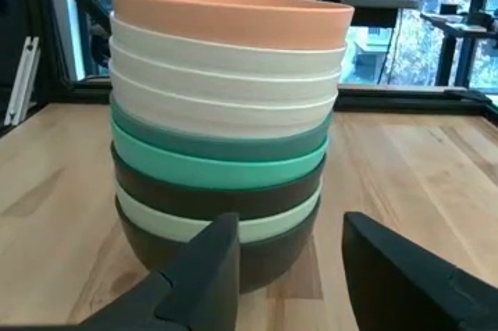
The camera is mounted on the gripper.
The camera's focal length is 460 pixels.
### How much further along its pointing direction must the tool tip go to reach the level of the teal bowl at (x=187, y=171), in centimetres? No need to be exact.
Roughly 14 cm.

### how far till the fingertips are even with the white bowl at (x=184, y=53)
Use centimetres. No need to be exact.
Roughly 14 cm.

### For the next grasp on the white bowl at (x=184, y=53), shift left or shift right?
Left.

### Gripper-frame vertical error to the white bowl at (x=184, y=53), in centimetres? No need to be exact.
Up: 2 cm.

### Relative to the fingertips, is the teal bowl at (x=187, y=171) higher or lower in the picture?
Higher.

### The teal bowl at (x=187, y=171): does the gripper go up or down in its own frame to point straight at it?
Down.

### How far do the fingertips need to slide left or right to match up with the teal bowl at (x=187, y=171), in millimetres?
Left: 47 mm.

